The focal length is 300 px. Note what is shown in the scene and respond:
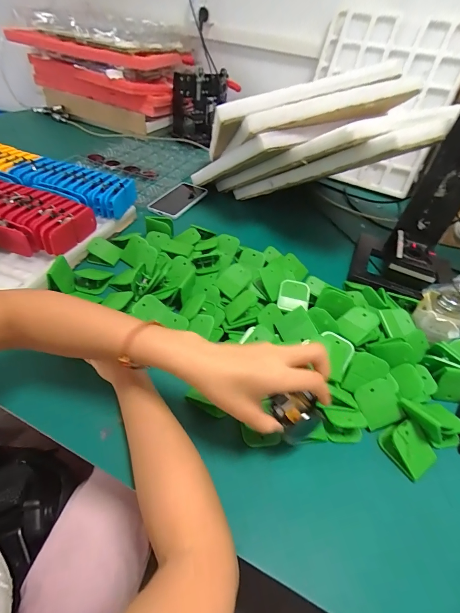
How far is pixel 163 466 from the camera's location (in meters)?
0.28

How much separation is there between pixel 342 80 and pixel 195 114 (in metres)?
0.61

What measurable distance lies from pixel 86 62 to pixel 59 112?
0.678 feet

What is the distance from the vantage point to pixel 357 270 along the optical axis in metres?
0.60

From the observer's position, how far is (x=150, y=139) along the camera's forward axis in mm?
990

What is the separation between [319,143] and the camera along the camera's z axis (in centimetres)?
51.1

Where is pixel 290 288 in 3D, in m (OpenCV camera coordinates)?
(0.096, -0.029, 0.477)

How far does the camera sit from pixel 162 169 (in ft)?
2.92

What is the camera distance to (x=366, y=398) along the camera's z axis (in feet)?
1.26

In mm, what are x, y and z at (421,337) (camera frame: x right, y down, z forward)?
(292, 47, 459)

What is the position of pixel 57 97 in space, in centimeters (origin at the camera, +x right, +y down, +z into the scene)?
(-60.7, -73.4, 105.9)

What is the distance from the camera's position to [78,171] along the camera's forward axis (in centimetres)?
63.5

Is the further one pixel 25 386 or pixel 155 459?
pixel 25 386

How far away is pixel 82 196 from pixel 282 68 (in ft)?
2.72

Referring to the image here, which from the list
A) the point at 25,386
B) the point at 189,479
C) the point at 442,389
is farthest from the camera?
the point at 442,389

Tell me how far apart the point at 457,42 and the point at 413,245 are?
59.7 centimetres

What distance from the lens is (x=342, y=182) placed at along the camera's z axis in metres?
0.95

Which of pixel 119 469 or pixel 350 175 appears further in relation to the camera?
pixel 350 175

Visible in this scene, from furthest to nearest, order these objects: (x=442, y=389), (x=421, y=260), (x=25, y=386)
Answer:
(x=421, y=260) → (x=442, y=389) → (x=25, y=386)

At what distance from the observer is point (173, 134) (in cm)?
108.4

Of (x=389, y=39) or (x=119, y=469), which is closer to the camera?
(x=119, y=469)

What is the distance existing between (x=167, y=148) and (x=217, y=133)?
42.0cm

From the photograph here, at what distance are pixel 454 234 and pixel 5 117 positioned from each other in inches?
57.35
